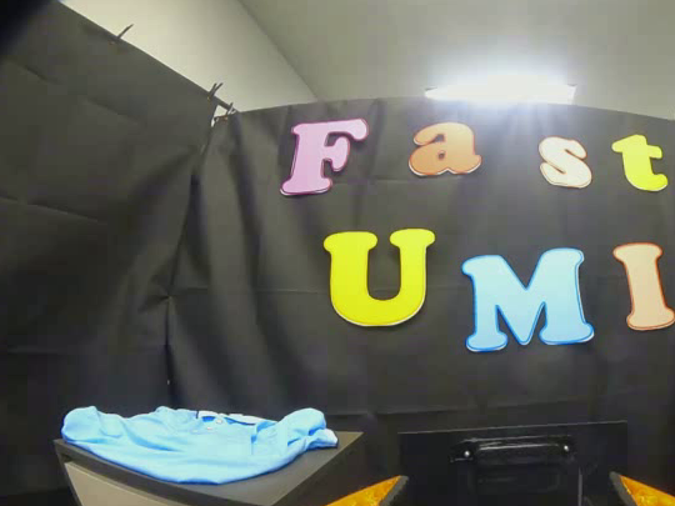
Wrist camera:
how far away is the low cabinet at (x=270, y=499) from the camera in this shot
Tell me briefly.
Answer: Close to 322 mm.
i need the depth for the clothes at (x=198, y=442)
Tell me briefly.
Answer: Somewhere near 457 mm.
The point at (x=486, y=83) from the clothes at (x=198, y=442), distance? Tell me briefly.
Answer: It's about 3091 mm.
What's the distance from my viewpoint to the point at (x=505, y=229)? Tell me briefly.
Answer: Roughly 1132 mm from the viewpoint.
